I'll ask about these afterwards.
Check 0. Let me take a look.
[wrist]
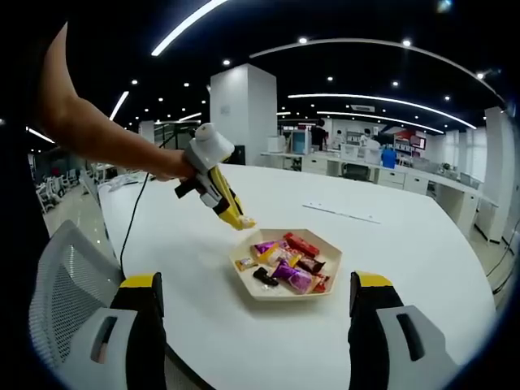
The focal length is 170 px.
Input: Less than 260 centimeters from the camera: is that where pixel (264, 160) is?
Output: no
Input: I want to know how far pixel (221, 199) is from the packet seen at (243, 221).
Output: Just about 6.8 centimeters.
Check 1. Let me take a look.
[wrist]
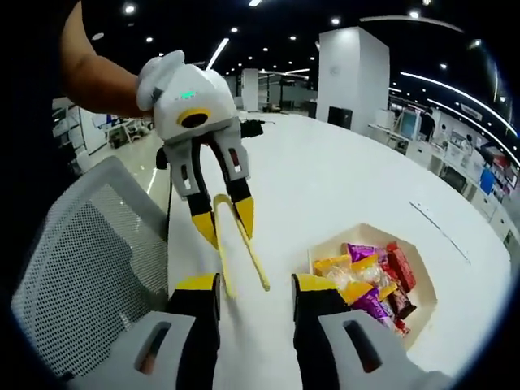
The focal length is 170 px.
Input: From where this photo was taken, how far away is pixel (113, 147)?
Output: Estimated at 383.5 centimeters.
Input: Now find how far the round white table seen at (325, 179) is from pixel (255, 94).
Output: My estimate is 595.9 centimeters.
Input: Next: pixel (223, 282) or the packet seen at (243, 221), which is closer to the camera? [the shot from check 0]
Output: The closer one is pixel (223, 282).
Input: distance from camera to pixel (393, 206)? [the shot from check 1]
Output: 32.6 centimeters.
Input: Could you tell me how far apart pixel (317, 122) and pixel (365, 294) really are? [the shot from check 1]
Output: My estimate is 147.4 centimeters.
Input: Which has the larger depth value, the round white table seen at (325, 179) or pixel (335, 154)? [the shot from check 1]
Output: It's pixel (335, 154).
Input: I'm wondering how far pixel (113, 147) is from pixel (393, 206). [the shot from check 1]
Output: Somewhere around 619.6 centimeters.
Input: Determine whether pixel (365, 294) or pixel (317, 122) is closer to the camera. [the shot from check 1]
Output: Pixel (365, 294), it seems.
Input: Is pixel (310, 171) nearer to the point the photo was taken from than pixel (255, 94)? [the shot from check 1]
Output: yes
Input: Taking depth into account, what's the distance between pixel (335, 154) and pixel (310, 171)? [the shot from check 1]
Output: Roughly 24.0 centimeters in a straight line.
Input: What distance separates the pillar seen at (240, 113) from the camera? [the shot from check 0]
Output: Looks like 277.0 centimeters.
